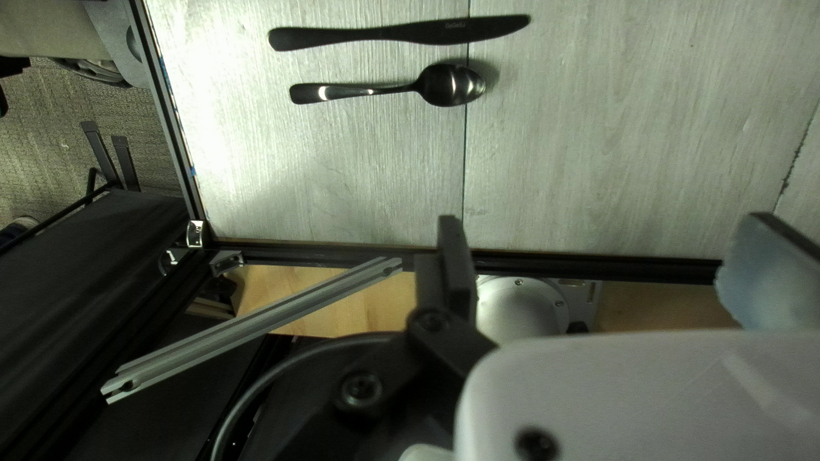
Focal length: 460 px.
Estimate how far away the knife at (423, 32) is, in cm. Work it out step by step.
True span ≈ 23.6 cm
Edges: (269, 41), (522, 27)
Apparent span = √((522 − 269)² + (41 − 27)²) = 253 px
Distance = focal length × true span ÷ apparent span = 460 × 23.6 ÷ 253 = 42.9 cm
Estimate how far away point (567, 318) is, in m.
0.544
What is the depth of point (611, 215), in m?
0.486
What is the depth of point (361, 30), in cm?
42.6
